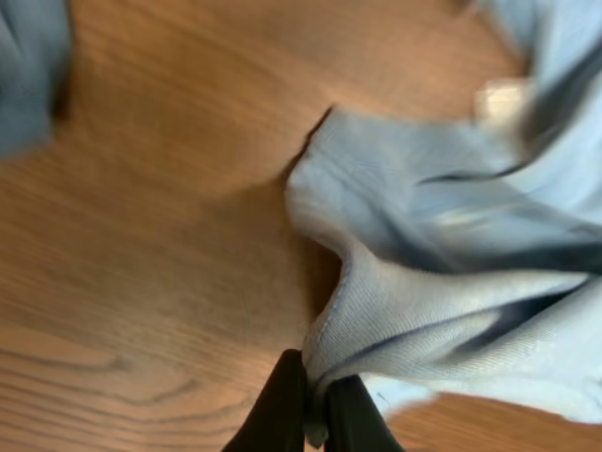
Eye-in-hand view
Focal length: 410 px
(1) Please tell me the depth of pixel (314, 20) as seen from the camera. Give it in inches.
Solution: 7.1 in
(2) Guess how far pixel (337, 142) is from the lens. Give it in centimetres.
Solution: 19.3 cm
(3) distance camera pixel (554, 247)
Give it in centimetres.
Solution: 21.5 cm
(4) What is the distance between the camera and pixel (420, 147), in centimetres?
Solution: 19.7 cm
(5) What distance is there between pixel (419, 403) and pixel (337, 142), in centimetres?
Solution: 15.3 cm
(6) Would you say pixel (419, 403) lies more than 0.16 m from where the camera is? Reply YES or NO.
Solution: YES
